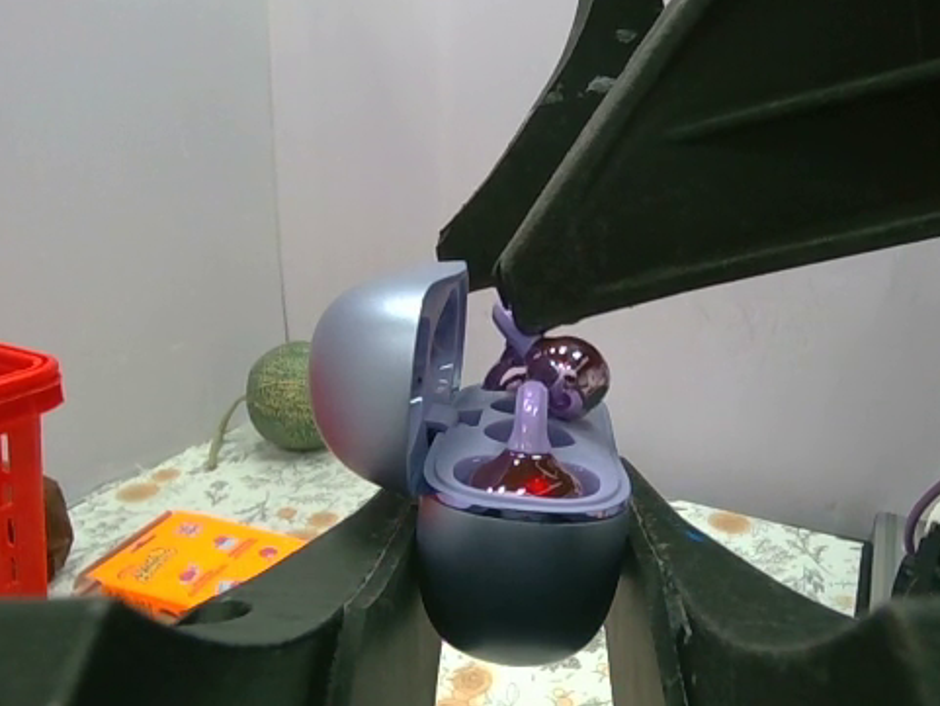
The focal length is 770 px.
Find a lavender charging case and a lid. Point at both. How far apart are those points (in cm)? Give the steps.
Lavender charging case: at (518, 570), depth ≈ 8.9 cm
Lid: at (387, 341), depth ≈ 8.7 cm
Difference across the image ≈ 3.0 cm
Depth difference = 8.9 - 8.7 = 0.2 cm
Total distance = √(difference across the image² + depth difference²) = √(3.0² + 0.2²) = 3.0 cm
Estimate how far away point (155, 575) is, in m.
0.571
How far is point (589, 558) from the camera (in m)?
0.092
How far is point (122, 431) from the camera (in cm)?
81.3
